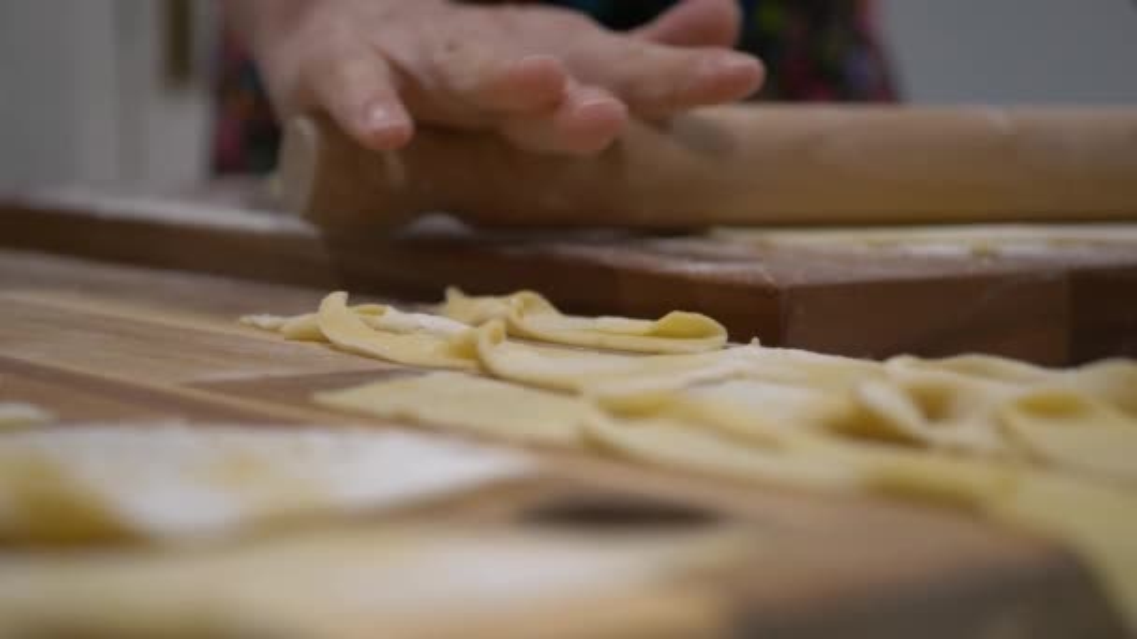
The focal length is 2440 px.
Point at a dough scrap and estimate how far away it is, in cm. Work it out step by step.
Location: (588, 329)
Endpoints: (442, 307), (722, 340)
Span in the image = √((722 - 442)² + (340 - 307)²) = 282 px
Real span ≈ 8.0 cm
Distance from the camera = focal length · real span / span in the image = 2440 · 8.0 / 282 = 69.2 cm
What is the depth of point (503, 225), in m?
0.890
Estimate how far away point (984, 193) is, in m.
0.910
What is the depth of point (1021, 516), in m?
0.515
